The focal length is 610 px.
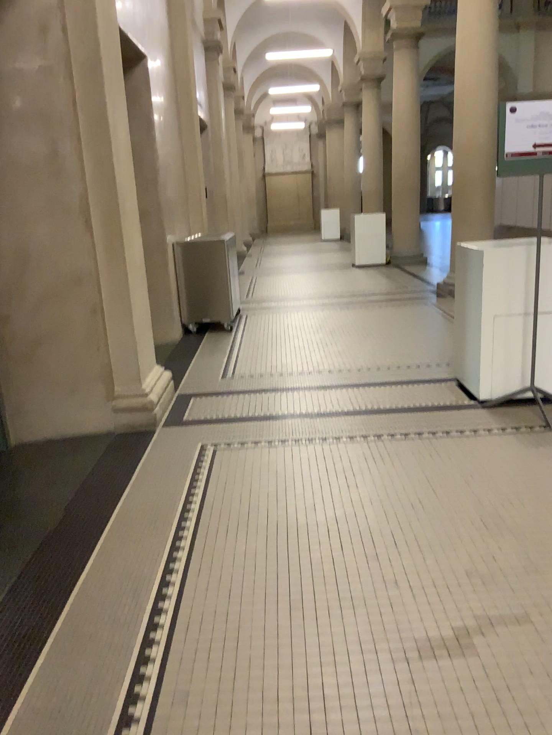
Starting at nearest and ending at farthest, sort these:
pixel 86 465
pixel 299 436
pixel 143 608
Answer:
pixel 143 608
pixel 86 465
pixel 299 436

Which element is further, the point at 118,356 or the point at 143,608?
the point at 118,356

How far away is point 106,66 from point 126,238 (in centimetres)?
97

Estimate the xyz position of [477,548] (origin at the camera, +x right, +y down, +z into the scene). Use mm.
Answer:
(789, 723, 2424)

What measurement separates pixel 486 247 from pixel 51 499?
9.49 ft

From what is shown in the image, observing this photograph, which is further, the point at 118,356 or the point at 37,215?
the point at 118,356

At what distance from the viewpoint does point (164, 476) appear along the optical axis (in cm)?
324

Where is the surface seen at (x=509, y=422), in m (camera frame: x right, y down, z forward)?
(1.40, 0.34, 3.72)

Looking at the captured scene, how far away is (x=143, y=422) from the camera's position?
13.2ft

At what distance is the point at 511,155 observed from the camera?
349 centimetres

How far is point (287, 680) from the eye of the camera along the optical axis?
71.6 inches

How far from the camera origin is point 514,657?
186 cm

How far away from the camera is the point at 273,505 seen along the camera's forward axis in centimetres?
286

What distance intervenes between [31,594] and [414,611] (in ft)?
4.61

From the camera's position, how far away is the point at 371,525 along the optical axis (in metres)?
2.64

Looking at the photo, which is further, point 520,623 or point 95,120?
point 95,120

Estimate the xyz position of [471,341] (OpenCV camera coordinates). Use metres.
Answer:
(1.29, -0.16, 4.09)

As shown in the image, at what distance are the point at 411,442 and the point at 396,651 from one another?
1716mm

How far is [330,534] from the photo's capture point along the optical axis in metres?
2.59

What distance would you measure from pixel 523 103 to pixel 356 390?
6.88 feet

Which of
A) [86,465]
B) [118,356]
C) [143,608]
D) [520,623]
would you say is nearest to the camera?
[520,623]

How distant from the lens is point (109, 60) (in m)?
3.52

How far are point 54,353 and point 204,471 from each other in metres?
1.24
